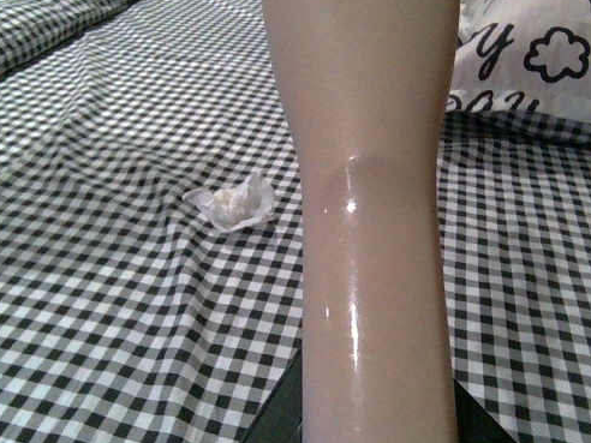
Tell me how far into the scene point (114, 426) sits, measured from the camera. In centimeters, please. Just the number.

33.0

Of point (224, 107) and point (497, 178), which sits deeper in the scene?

point (224, 107)

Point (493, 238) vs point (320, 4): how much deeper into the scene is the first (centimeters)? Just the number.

39.3

